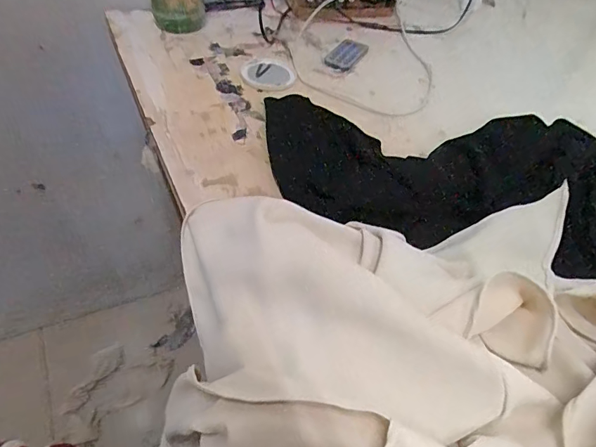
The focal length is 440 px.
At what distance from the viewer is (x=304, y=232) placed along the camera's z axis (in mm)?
352

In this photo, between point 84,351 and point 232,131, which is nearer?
point 232,131

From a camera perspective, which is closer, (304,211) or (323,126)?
(304,211)

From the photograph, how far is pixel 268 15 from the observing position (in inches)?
27.30

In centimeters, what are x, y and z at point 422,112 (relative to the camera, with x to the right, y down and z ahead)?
(16.4, -14.8, 57.8)

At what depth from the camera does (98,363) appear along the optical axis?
104.7cm

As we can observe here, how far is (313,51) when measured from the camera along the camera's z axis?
0.636 meters

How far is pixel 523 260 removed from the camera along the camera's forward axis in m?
0.380

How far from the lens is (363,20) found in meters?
0.724

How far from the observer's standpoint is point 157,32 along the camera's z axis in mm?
652

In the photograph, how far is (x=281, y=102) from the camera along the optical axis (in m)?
0.536

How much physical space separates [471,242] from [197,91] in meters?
0.371

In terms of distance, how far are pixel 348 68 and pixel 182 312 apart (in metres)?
0.799

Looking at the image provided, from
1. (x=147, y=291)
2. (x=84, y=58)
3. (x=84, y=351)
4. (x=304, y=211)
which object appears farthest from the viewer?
(x=147, y=291)

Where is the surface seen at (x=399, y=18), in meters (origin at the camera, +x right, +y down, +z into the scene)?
(0.171, -0.345, 0.733)

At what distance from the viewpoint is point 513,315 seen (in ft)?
1.098

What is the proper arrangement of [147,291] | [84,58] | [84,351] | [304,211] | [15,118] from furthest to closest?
1. [147,291]
2. [84,351]
3. [15,118]
4. [84,58]
5. [304,211]

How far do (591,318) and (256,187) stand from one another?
12.27 inches

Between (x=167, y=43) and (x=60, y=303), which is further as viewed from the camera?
(x=60, y=303)

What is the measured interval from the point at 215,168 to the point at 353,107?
0.205 m

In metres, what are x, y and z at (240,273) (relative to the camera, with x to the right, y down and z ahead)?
(-0.047, 0.041, 0.356)

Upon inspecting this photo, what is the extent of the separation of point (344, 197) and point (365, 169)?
1.77 inches

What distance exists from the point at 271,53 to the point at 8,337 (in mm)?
958
